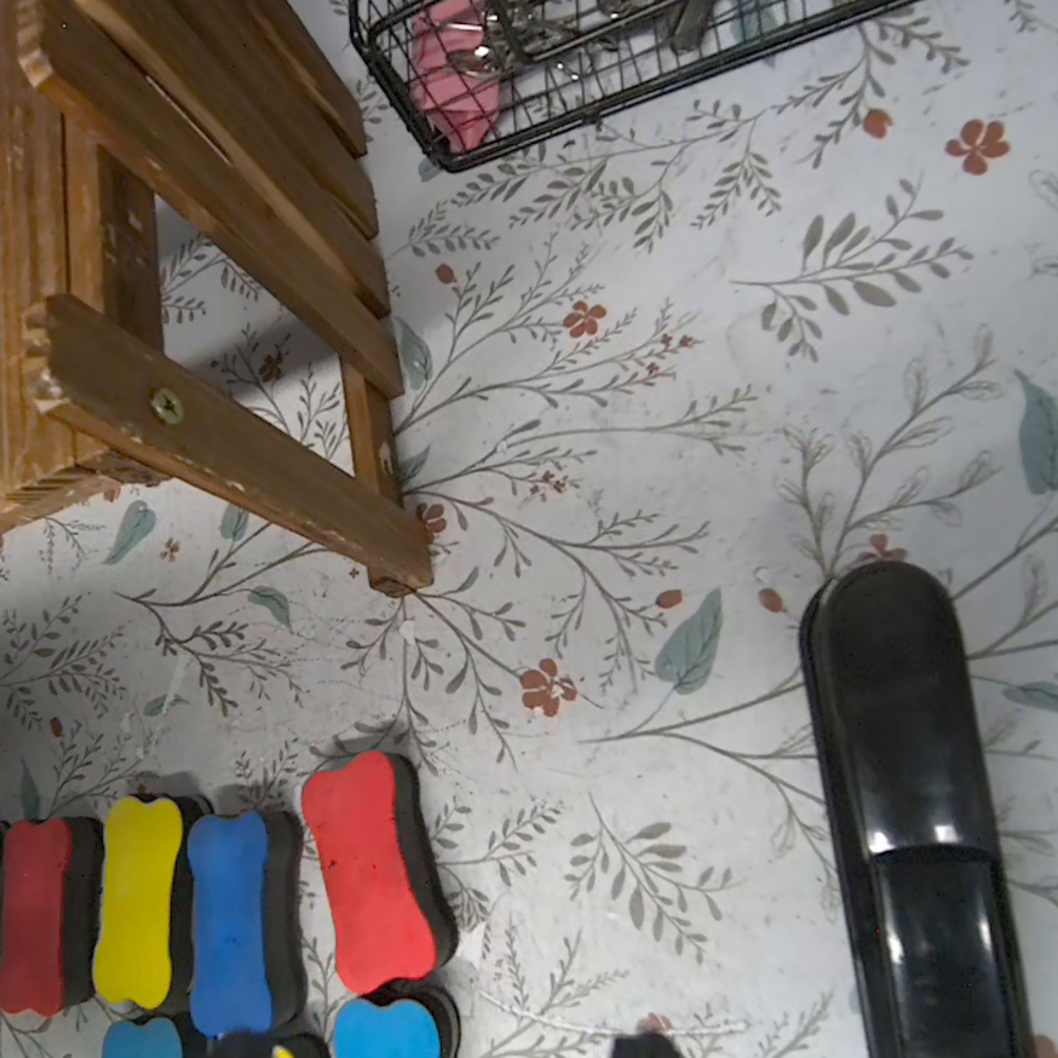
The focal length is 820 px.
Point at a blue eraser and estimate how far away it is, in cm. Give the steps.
Location: (247, 994)
Edge pixels: (193, 926), (297, 922)
Size in the image = √((297 − 193)² + (926 − 922)²) = 104 px
Real size ≈ 3.8 cm
Distance from the camera = focal length × real size ÷ size in the image = 820 × 3.8 ÷ 104 = 30.0 cm
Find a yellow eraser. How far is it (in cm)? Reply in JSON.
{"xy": [142, 953], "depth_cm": 31.1}
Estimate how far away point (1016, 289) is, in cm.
24.8
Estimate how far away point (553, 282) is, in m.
0.314
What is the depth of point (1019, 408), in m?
0.242
